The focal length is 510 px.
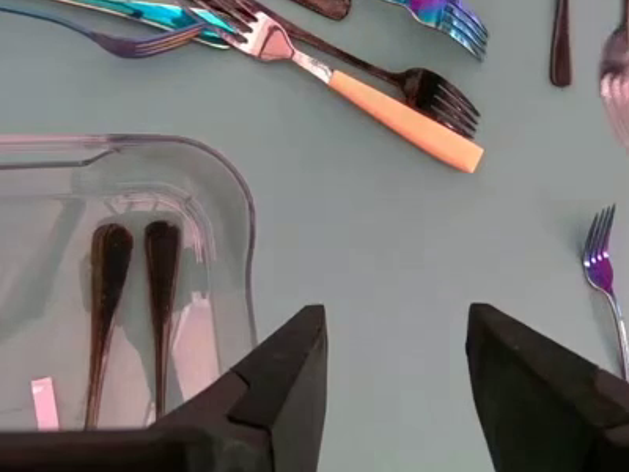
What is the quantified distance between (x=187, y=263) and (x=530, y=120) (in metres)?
0.253

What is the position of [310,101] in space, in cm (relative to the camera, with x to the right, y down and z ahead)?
(-0.2, -8.0, 31.1)

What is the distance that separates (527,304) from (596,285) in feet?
0.210

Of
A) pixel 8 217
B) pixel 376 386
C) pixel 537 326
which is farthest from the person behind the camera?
pixel 537 326

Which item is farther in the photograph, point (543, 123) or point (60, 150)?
point (543, 123)

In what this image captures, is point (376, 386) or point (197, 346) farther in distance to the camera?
point (376, 386)

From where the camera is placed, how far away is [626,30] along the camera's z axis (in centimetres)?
38.2

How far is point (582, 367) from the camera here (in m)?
0.075

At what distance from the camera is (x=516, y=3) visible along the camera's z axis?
1.159 feet

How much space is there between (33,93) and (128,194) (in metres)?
0.066

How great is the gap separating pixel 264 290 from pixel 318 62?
137 millimetres

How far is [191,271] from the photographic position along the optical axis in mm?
290

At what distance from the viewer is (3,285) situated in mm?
265

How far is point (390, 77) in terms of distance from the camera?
32.1 cm

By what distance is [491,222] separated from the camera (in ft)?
1.140

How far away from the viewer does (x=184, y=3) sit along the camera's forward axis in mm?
288

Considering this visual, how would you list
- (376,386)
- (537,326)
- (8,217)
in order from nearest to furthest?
(8,217) → (376,386) → (537,326)

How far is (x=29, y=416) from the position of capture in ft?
0.875

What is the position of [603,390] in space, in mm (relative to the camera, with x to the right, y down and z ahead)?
(39, 21, 67)

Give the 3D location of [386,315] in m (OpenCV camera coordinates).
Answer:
(0.046, 0.051, 0.324)

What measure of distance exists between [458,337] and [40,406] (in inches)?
9.84

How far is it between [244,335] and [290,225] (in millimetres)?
70

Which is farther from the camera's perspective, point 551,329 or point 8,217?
point 551,329
